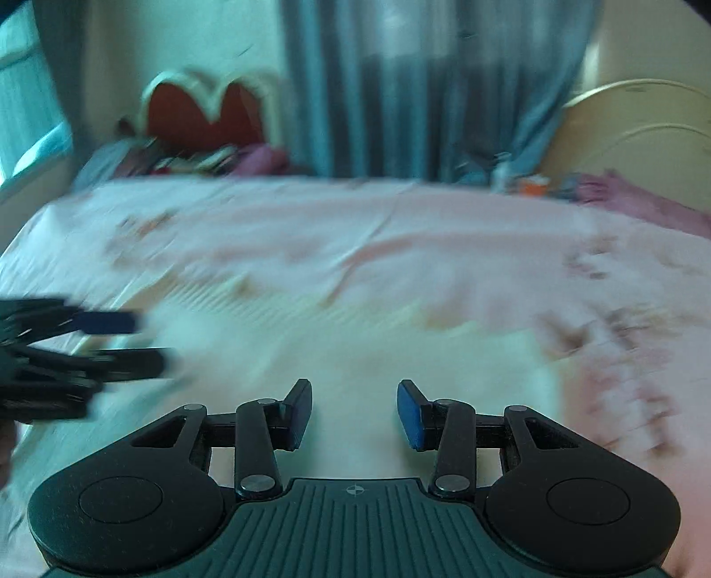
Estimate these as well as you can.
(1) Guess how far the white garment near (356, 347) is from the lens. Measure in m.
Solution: About 0.236 m from the camera.
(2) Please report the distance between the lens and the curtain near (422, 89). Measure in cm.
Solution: 111.2 cm from the camera.
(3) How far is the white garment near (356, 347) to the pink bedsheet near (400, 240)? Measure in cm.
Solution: About 13.9 cm.
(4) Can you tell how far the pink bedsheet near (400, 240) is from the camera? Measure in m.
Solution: 0.327 m from the camera.
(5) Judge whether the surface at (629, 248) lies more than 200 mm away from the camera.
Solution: yes
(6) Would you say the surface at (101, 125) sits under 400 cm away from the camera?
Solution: yes
